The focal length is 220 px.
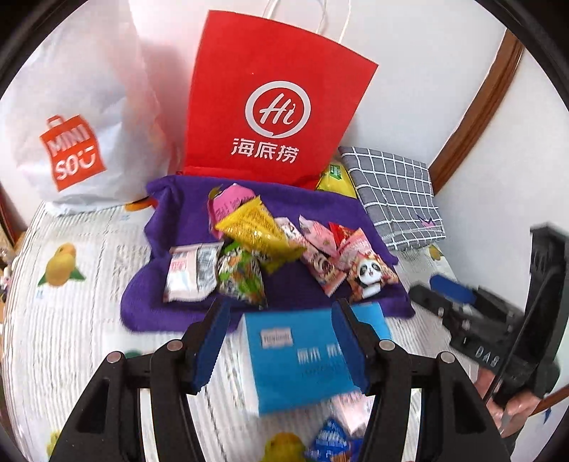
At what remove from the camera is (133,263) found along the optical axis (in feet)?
0.700

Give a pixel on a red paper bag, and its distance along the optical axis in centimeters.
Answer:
[277,103], 24.3 centimeters

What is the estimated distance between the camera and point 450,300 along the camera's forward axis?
131mm

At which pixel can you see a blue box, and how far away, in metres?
[295, 356], 0.155 metres

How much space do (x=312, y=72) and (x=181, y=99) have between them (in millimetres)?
210

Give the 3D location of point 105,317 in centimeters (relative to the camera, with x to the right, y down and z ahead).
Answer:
(-18.9, 8.7, 16.0)

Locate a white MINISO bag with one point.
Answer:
(74, 135)

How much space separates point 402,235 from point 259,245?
0.307 meters

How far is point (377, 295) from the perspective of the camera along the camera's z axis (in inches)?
10.78

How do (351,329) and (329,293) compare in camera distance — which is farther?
(329,293)

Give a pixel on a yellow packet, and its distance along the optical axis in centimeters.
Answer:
[334, 178], 40.2 centimeters

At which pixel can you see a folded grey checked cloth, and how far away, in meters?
(395,192), 0.457 meters

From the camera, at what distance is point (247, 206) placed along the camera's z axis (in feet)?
0.789

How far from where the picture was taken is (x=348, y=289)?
11.30 inches

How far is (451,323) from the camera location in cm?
11.6

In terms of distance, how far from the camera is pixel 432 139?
1.612 ft

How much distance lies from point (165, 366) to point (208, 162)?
0.285 meters

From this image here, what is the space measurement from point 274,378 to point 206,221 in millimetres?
219

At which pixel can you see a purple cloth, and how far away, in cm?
(185, 220), 27.6 cm

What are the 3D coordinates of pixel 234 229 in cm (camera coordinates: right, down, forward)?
(-5.0, -0.2, 21.6)

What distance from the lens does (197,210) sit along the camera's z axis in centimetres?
29.4

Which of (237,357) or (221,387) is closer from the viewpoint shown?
(221,387)

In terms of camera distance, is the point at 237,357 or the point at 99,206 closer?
the point at 237,357
